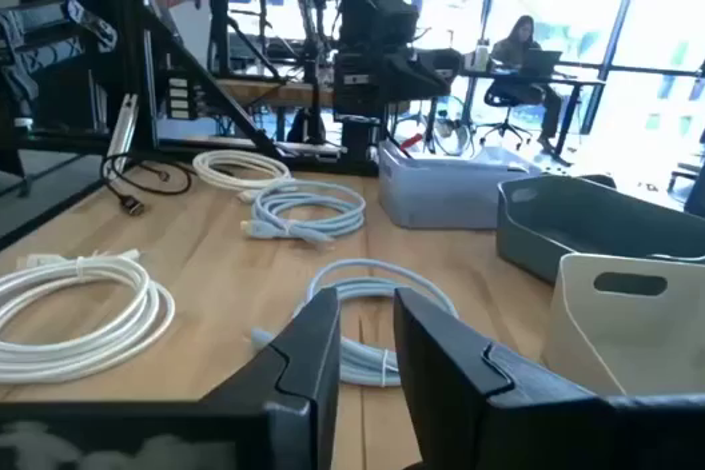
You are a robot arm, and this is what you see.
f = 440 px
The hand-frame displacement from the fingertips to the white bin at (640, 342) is 9 inches right, 6 inches down and 8 inches forward.
